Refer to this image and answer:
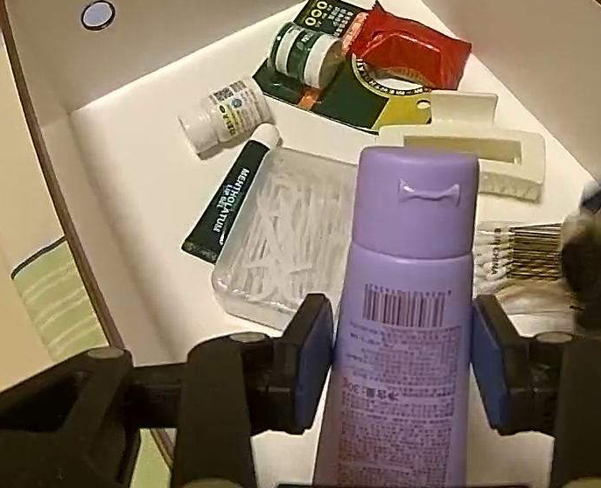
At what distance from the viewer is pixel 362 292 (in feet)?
0.453

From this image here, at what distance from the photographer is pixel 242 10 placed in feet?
1.271

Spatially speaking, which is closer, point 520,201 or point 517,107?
point 520,201

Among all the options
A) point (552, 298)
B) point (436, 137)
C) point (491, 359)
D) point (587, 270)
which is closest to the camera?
point (491, 359)

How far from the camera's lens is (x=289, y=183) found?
0.321 m

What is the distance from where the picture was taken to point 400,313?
0.440ft

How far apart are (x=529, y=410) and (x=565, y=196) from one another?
253mm

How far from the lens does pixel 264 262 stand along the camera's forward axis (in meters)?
0.303

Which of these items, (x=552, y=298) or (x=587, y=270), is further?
(x=552, y=298)

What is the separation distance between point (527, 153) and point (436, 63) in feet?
0.254

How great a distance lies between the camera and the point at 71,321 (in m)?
0.326

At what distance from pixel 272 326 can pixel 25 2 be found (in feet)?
0.681

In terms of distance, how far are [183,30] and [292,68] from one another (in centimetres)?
7.6

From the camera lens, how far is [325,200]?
317 mm

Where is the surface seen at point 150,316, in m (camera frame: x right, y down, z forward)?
(-0.074, 0.036, 0.316)

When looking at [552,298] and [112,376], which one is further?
[552,298]

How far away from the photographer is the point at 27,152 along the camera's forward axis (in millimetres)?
375

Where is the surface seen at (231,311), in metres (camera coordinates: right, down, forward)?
(-0.033, 0.032, 0.310)

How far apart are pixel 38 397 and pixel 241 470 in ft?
0.112

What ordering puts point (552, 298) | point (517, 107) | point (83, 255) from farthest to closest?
1. point (517, 107)
2. point (552, 298)
3. point (83, 255)

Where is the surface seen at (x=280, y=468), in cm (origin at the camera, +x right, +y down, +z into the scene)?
(-1.1, 10.1, 28.3)

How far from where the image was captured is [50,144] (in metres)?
0.261

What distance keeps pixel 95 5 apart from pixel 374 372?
0.281m
